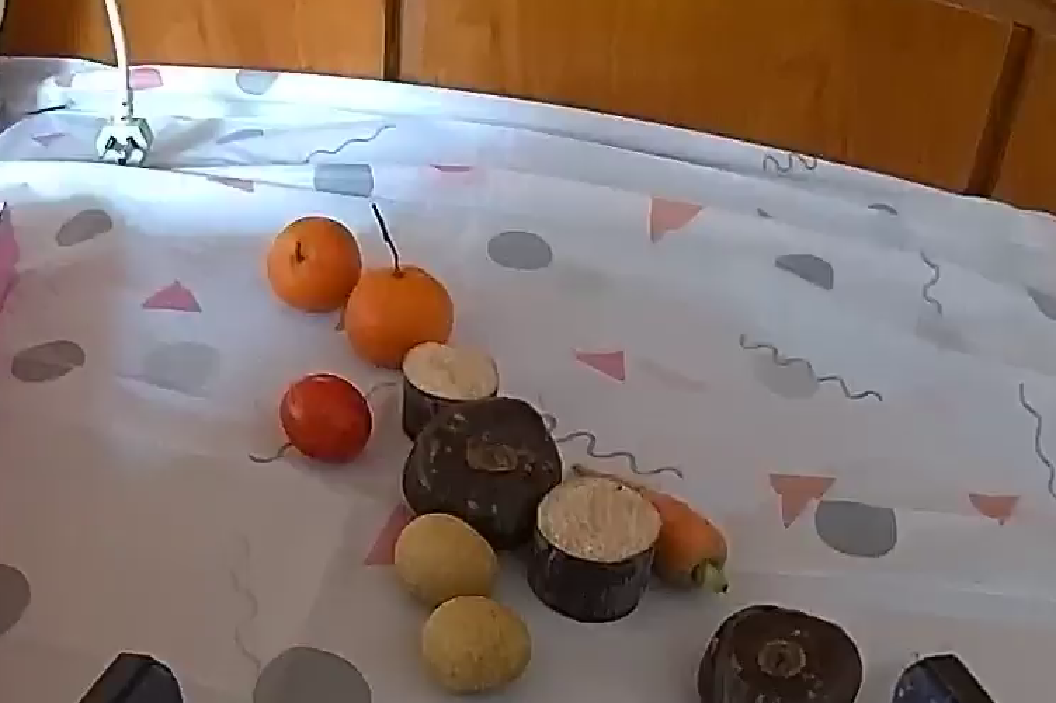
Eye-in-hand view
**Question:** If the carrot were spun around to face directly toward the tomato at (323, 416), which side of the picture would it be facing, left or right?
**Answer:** left

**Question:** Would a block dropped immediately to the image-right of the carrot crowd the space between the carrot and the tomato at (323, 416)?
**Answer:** no

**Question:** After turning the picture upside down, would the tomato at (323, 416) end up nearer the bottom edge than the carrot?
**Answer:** yes

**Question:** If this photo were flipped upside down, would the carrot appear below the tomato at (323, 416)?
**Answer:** no

